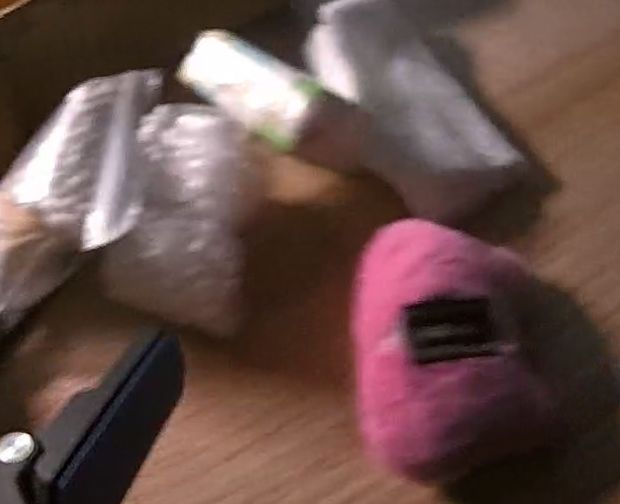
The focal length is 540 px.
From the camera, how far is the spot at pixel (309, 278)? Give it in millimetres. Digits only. 181
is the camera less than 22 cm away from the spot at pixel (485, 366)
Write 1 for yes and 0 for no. 1
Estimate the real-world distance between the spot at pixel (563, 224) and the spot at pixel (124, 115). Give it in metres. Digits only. 0.159
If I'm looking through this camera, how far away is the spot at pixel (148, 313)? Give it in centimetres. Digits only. 18.5
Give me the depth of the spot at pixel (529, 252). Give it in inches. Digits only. 6.7
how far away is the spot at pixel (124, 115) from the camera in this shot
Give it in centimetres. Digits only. 17.6
